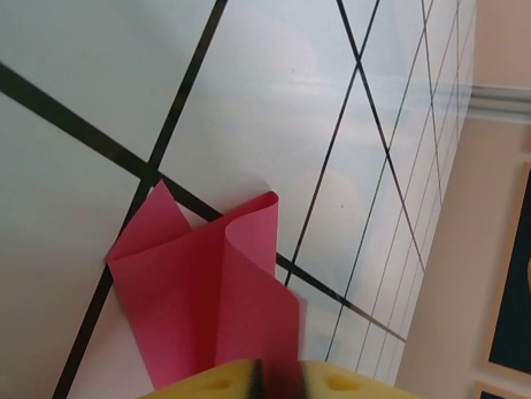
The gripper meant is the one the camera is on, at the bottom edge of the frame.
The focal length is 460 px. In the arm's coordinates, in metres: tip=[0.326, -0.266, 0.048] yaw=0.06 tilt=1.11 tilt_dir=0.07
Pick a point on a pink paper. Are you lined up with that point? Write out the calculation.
Pink paper: pixel (194, 304)
Spot straight below the gripper: (144, 328)
Error right in the image ≈ 0.014 m
Error up in the image ≈ 0.000 m
Image right, in the arm's axes = (cos(yaw), sin(yaw)) = (cos(0.06), sin(0.06)) = (0.998, 0.060)
Image up, in the arm's axes = (-sin(yaw), cos(yaw)) = (-0.060, 0.998)
Move = error right × image right + error up × image up = 0.014 × (0.998, 0.060) + 0.000 × (-0.060, 0.998) = (0.014, 0.001) m
Goal = tip + move = (0.326, -0.266) + (0.014, 0.001) = (0.340, -0.265) m
Distance to move = √(0.014² + 0.001²) = 0.014 m
Lined up (within 0.02 m)? 0.014 < 0.02, so yes
